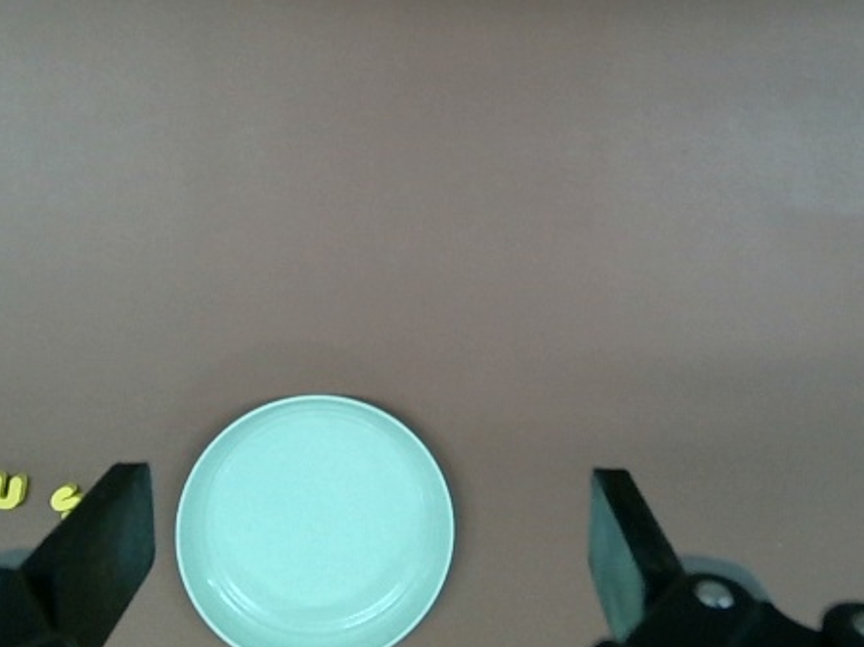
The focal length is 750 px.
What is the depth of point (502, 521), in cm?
56.2
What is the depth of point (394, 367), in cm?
55.9
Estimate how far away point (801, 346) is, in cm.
57.9
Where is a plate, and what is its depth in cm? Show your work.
Position in the image: (313, 527)
Edge pixels: (177, 533), (454, 533)
Apparent size = 454 − 177 = 277 px
Actual size ≈ 19.8 cm
Distance = focal length × actual size / apparent size = 750 × 19.8 / 277 = 53.6 cm
